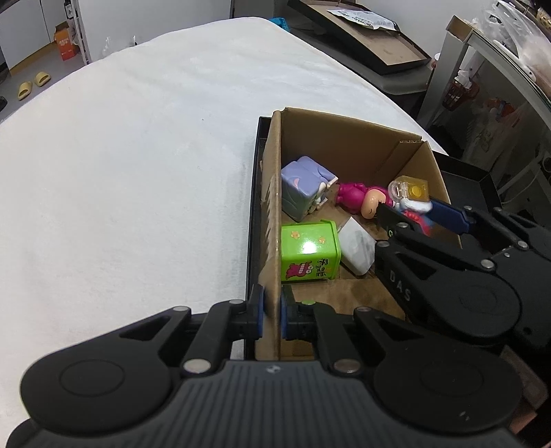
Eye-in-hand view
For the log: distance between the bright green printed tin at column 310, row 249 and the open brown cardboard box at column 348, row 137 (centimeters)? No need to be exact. 11
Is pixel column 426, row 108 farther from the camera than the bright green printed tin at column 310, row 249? yes
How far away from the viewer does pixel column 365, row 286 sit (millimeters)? 221
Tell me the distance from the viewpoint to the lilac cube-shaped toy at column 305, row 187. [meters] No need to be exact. 0.22
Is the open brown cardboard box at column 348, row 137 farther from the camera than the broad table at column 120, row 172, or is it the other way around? broad table
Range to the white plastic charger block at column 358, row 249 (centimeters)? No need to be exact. 23
